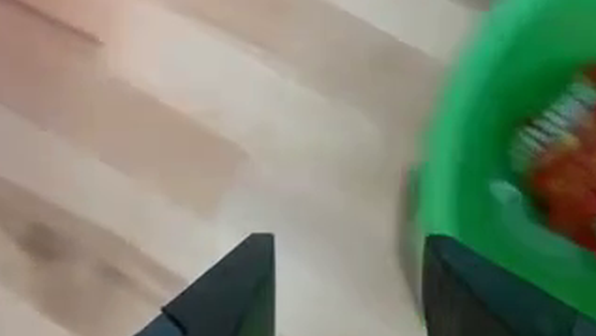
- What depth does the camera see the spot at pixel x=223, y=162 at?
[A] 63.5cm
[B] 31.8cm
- B
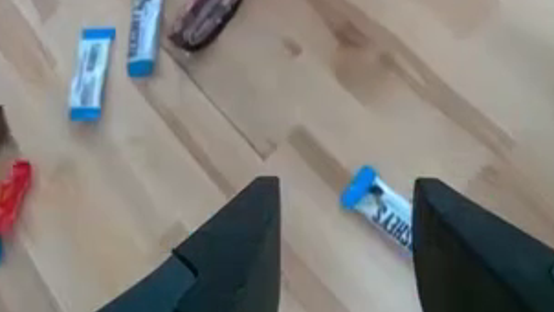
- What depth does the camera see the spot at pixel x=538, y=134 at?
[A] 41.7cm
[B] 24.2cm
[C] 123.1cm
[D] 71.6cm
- A
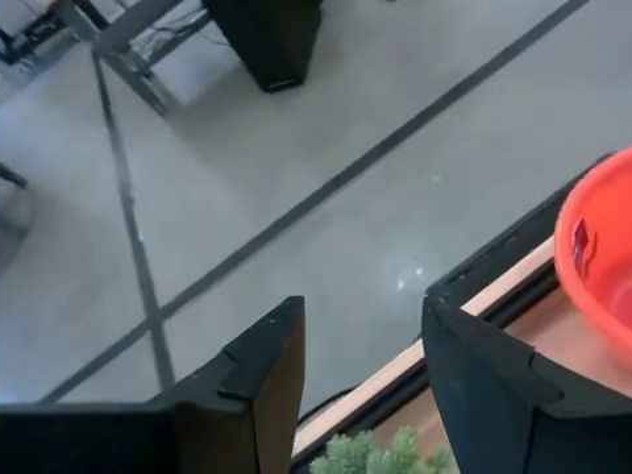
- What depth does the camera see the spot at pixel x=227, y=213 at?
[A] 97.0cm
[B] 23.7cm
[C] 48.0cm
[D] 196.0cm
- D
